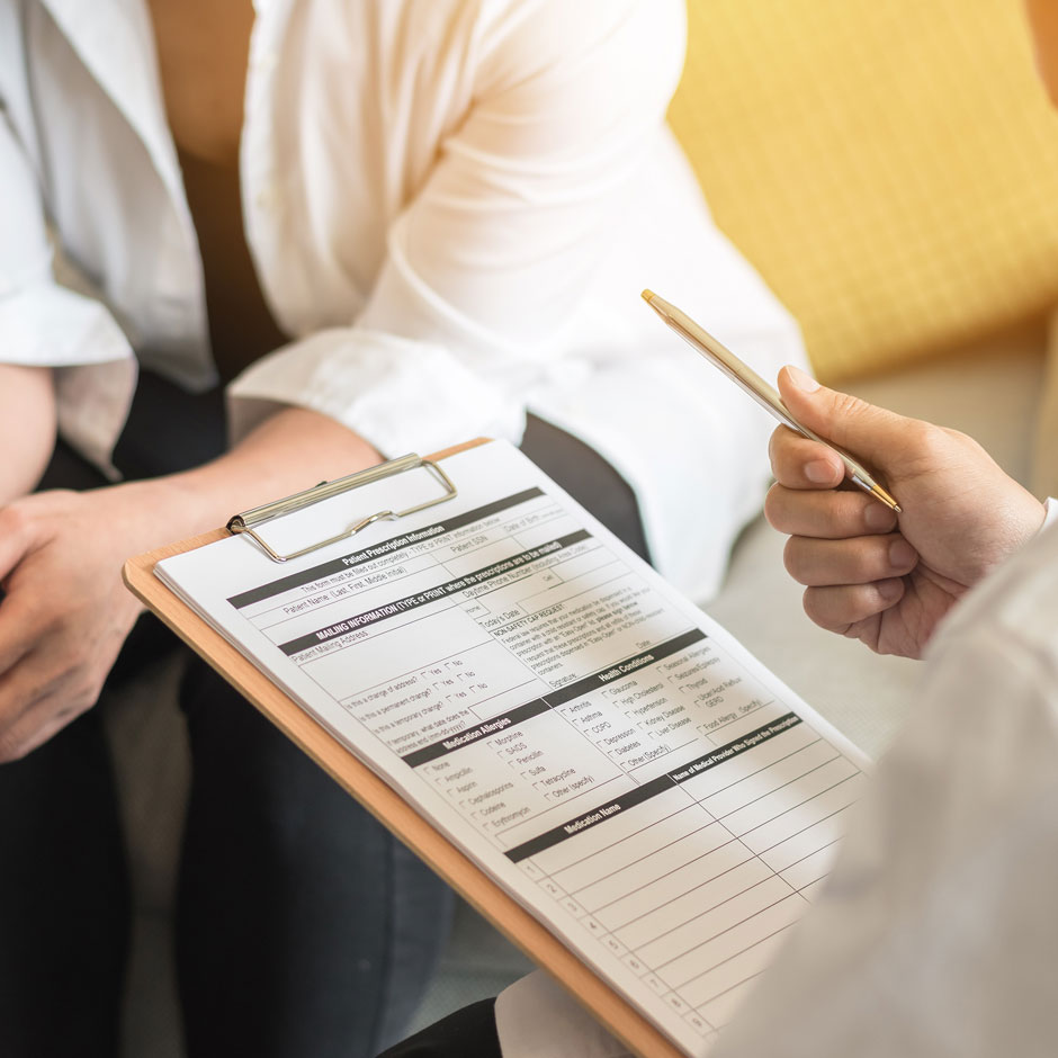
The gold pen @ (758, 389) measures 0.8 centimetres across.
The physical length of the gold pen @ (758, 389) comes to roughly 14.3 centimetres.
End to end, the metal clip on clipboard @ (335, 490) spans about 9.6 centimetres.
